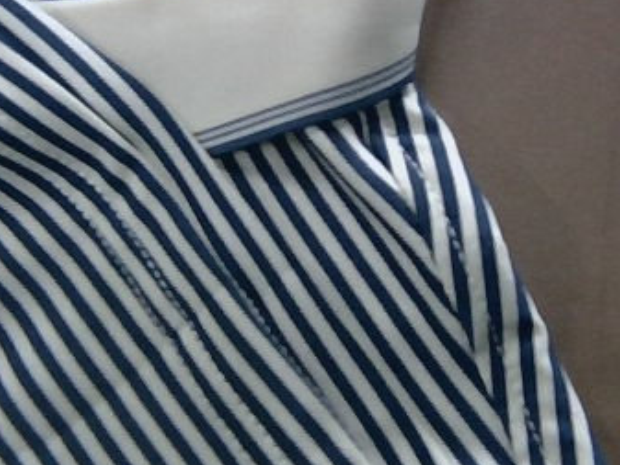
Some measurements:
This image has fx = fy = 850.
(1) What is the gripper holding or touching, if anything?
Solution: No gripper is visible in the photo, so nothing can be seen being held or touched.
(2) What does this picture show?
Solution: A blue and white striped garment with a plain white section edged in blue lines lies against a brownish-grey surface.
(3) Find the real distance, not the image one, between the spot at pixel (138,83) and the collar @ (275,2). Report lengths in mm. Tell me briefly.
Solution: The distance is about 35 mm.
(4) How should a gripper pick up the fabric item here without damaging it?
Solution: Pinch a fold of the fabric gently and lift slowly so the stitching isn't pulled.
